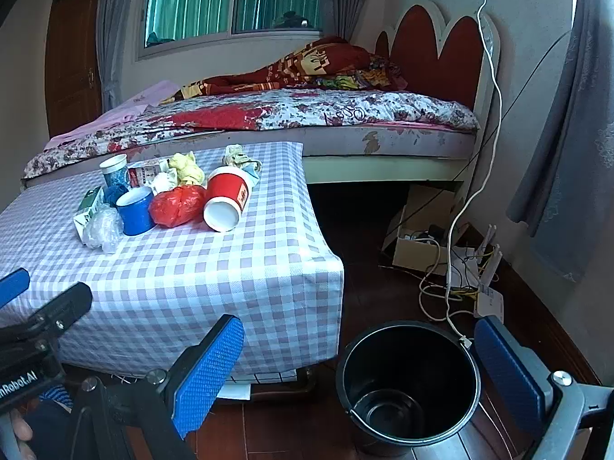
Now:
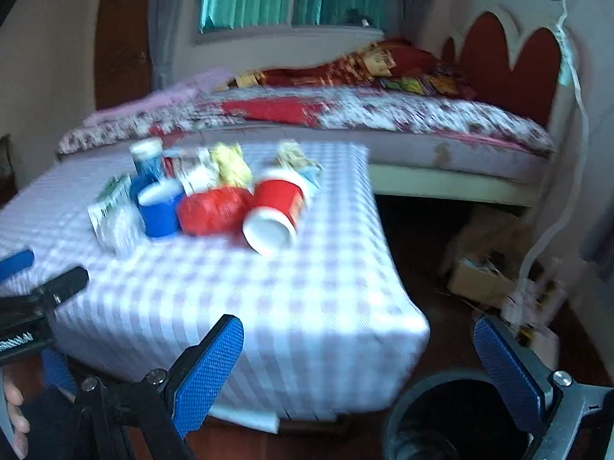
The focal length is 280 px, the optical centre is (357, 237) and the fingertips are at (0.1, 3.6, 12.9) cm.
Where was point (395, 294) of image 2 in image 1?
[320, 249]
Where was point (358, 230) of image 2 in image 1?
[290, 207]
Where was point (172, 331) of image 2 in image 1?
[156, 300]
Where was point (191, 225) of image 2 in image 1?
[162, 217]
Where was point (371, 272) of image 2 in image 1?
[301, 235]
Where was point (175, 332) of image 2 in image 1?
[158, 301]
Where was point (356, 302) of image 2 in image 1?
[289, 255]
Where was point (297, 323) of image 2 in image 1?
[247, 275]
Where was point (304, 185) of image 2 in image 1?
[246, 177]
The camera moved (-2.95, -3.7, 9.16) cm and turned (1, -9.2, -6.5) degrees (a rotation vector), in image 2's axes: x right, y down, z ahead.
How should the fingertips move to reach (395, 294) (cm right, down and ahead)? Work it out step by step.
Same point in image 1: (320, 249)
Lens distortion: small
Corrected for the turn = (320, 249) rotated by (-1, 9.2, 6.5) degrees = (364, 252)
Shift in y = 252 - 294 = -42 px
Pixels from centre = 252 - 237 = 15 px
Depth = (focal length × move down - pixels from centre × move ahead) / shift = (280 × (-3.7) - 15 × 9.16) / (-42) = (-1036 - 137.4) / (-42) = -1173.4 / (-42) = 27.9 cm
Right of the camera = (x - centre x) × depth / focal length = (395 - 357) × 27.9 / 280 = 3.8 cm
Down from the camera = (y - centre y) × depth / focal length = (294 - 237) × 27.9 / 280 = 5.7 cm
From the fingertips = (right, down, depth) - fingertips = (3.8, 5.7, 27.9) - (0.1, 3.6, 12.9) = (3.7, 2.1, 15.0) cm
Between the fingers? no
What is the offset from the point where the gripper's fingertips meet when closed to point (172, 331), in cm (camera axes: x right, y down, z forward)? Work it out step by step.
Same point in image 1: (156, 300)
Lens distortion: too large to triangulate
Depth by eye ≈ 21.3 cm
Right of the camera ≈ -17.7 cm
Down from the camera ≈ 8.9 cm
From the fingertips = (right, down, depth) - fingertips = (-17.7, 8.9, 21.3) - (0.1, 3.6, 12.9) = (-17.8, 5.3, 8.4) cm
Between the fingers? no
